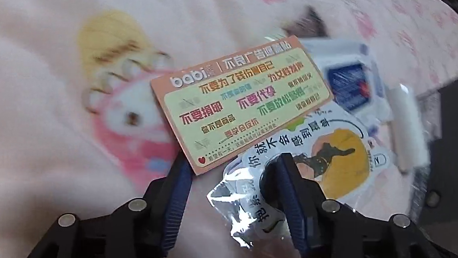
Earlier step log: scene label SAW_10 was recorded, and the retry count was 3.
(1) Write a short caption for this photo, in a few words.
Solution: Printed card and plastic packets on pink fabric
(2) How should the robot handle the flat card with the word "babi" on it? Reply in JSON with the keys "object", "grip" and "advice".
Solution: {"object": "babi card", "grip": "light pinch on an edge", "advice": "Lift it gently so it does not bend, and avoid catching the packet beneath it."}
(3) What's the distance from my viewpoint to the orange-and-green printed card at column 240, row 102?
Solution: 0.128 m
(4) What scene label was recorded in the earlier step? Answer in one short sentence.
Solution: The scene label recorded was SAW_10.
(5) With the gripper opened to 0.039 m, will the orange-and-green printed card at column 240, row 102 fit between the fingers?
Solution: Nope
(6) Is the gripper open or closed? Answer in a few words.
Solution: Open, with a gap between the fingers
